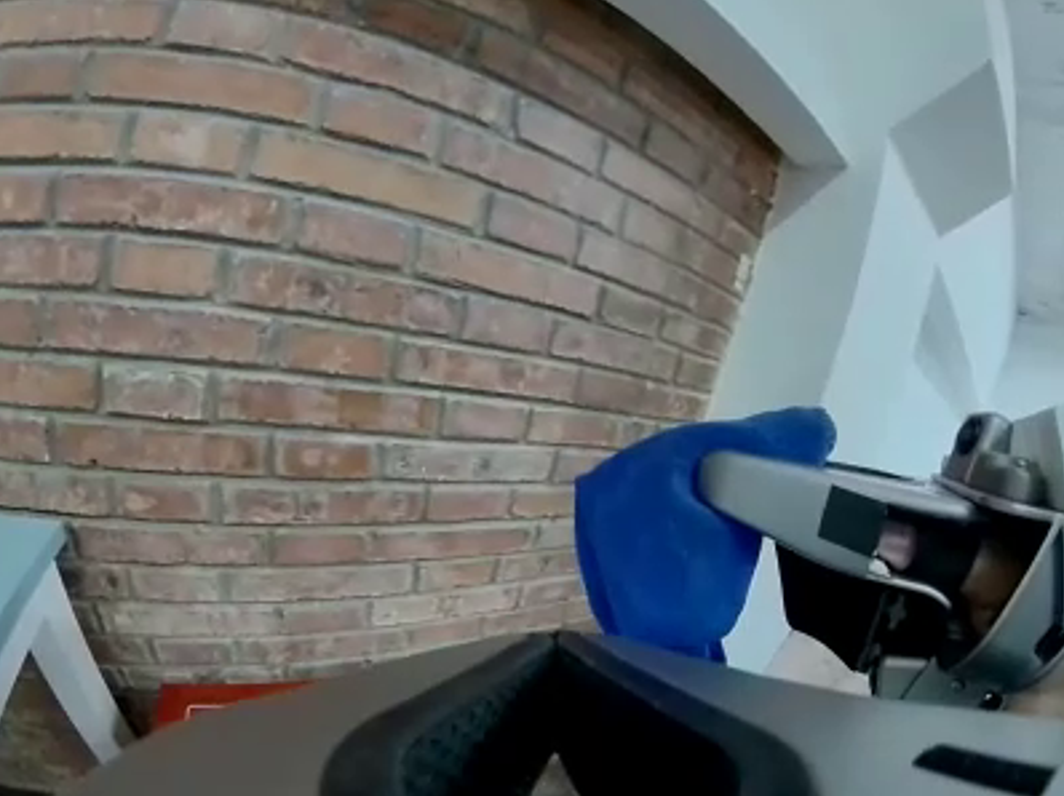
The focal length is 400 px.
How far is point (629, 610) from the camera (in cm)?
16.0
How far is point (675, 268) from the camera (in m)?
0.57
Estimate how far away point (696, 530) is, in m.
0.16
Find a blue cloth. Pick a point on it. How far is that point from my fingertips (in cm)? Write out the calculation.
Where the fingertips would meet: pixel (585, 623), depth ≈ 11.0 cm
Blue cloth: pixel (669, 570), depth ≈ 15.9 cm
Ahead = object depth - fingertip depth = 15.9 - 11.0 = 4.9 cm
Right of the fingertips ≈ 3.8 cm
Down from the fingertips ≈ 0.1 cm
Distance = sqrt(ahead^2 + right^2 + down^2) = sqrt(4.9^2 + 3.8^2 + 0.1^2) = 6.2 cm
